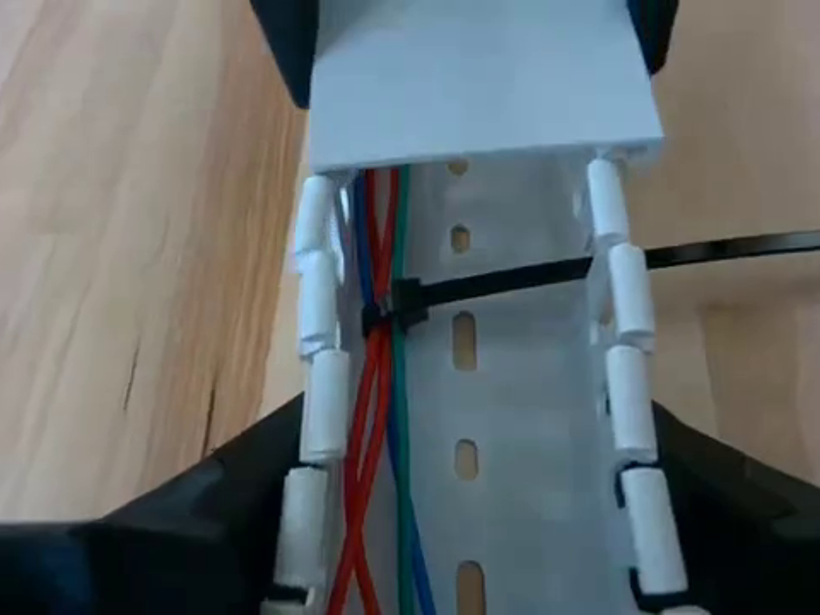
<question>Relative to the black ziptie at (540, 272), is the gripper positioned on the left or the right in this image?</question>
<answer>Left</answer>
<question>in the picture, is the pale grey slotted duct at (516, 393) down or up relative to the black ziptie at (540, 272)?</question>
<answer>Down</answer>
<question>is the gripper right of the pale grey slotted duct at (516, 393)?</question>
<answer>No</answer>
